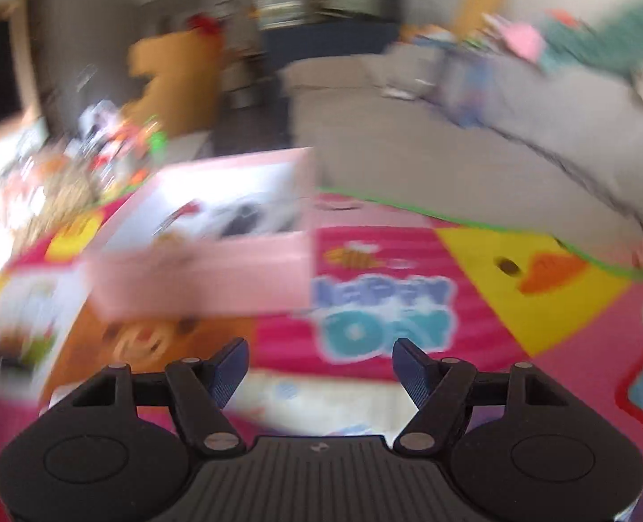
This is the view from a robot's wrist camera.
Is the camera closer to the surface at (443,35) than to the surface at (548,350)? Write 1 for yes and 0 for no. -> 0
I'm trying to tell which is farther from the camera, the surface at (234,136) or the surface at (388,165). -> the surface at (234,136)
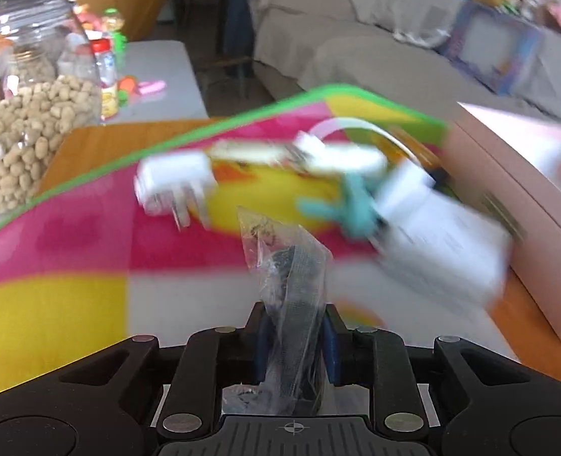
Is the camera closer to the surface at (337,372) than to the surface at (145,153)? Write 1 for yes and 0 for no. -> 1
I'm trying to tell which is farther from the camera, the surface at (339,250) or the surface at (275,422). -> the surface at (339,250)
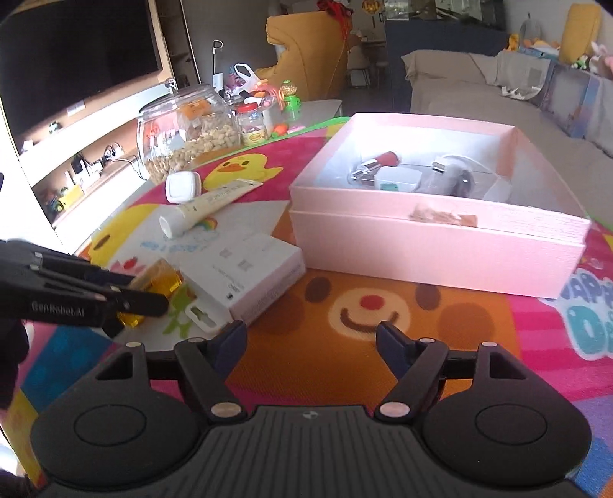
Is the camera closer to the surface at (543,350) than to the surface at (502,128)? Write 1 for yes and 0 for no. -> 1
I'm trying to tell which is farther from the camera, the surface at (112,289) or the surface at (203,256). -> the surface at (203,256)
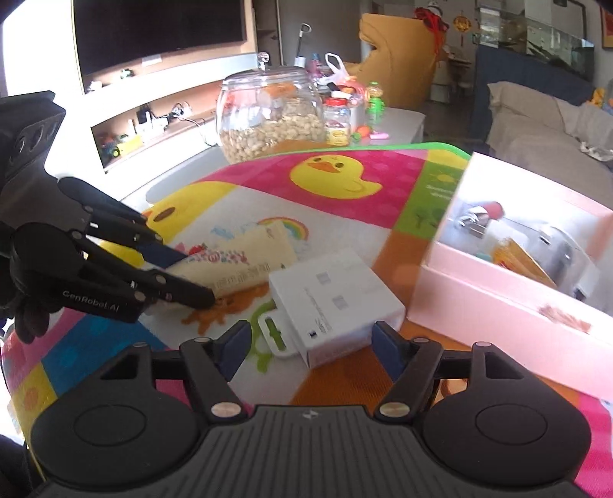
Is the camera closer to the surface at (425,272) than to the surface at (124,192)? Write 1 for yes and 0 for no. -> 1
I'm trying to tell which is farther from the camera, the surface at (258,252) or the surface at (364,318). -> the surface at (258,252)
